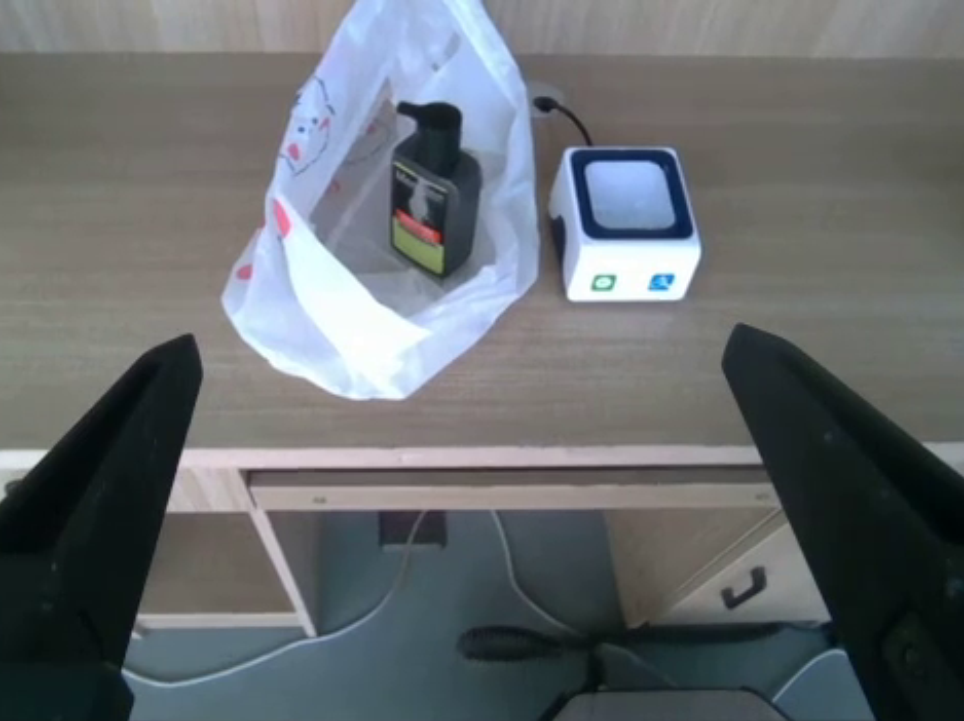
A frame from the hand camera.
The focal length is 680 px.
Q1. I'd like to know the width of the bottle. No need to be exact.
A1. 6 cm

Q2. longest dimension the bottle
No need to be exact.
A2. 12 cm

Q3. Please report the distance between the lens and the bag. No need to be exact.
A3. 40 cm

